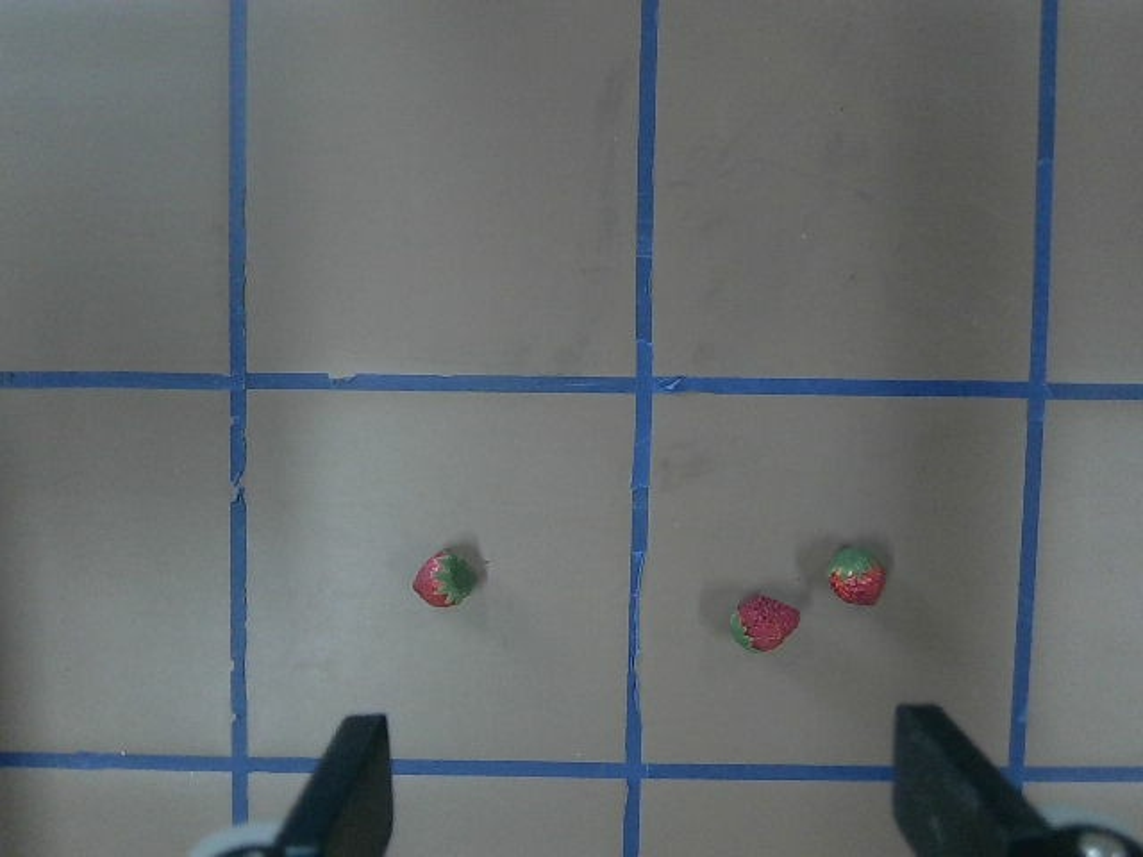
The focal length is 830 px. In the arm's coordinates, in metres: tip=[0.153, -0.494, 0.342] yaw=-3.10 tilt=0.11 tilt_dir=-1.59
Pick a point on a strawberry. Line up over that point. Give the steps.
Strawberry: pixel (763, 620)
Spot straight below the gripper: (597, 529)
Error right in the image ≈ 0.094 m
Error up in the image ≈ -0.052 m
Image right, in the arm's axes = (cos(yaw), sin(yaw)) = (cos(-3.10), sin(-3.10)) = (-0.999, -0.042)
Image up, in the arm's axes = (-sin(yaw), cos(yaw)) = (0.042, -0.999)
Move = error right * image right + error up * image up = 0.094 * (-0.999, -0.042) + (-0.052) * (0.042, -0.999) = (-0.096, 0.048) m
New position = tip + move = (0.153, -0.494) + (-0.096, 0.048) = (0.057, -0.446) m
Length of the move = sqrt((-0.096)^2 + 0.048^2) = 0.107 m
Lined up already (within 0.02 m)? 0.107 >= 0.02, so no
